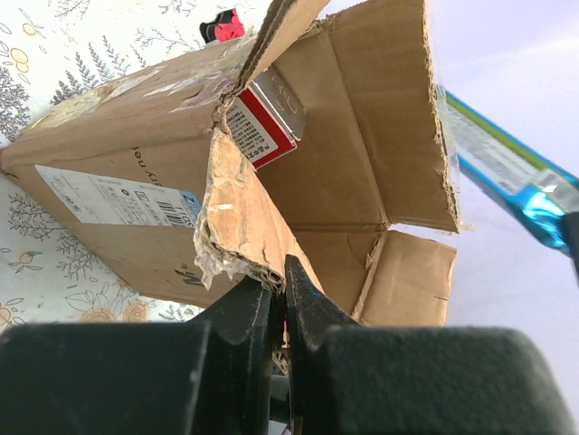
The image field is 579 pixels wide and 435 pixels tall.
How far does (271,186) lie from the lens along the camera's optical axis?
0.282 metres

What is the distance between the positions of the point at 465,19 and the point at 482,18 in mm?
29

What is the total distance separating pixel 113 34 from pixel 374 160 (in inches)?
10.72

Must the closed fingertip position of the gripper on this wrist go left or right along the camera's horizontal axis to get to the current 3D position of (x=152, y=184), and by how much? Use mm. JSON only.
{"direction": "left", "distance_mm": 58}

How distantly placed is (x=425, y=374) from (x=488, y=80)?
76.6cm

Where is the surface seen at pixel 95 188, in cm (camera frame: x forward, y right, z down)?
(19.0, -10.1, -1.8)

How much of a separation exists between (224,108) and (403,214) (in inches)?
6.92

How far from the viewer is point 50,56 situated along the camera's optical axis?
0.273 m

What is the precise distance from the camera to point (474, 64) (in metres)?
0.656

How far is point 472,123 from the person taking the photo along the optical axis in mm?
378

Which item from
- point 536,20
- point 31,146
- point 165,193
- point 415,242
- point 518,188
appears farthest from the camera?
point 536,20

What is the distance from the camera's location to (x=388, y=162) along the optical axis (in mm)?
228

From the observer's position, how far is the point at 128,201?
0.185 meters

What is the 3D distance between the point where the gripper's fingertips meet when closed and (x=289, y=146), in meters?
0.076

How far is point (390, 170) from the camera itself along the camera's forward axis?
23.3 centimetres

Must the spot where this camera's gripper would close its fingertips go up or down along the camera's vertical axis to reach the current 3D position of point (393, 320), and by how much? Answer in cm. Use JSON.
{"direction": "down", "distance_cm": 4.6}

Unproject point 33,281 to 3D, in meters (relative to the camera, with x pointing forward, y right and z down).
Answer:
(0.257, -0.182, 0.044)

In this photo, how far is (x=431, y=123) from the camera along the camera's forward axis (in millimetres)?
195

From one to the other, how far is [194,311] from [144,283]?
0.414ft

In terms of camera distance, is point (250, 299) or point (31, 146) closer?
point (250, 299)

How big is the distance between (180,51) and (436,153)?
330 millimetres

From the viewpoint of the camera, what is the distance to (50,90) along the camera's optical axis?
27.2cm

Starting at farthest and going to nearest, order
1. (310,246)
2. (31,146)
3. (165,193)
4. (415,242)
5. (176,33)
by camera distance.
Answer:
1. (176,33)
2. (310,246)
3. (415,242)
4. (31,146)
5. (165,193)

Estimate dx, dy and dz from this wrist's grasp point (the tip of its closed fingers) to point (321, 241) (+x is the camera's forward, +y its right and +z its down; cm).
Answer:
(13.8, 3.3, -0.1)

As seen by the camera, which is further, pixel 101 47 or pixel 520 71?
pixel 520 71

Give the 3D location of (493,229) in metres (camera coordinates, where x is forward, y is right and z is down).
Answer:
(0.639, 0.384, 0.016)

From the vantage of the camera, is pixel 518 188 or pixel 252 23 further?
pixel 252 23
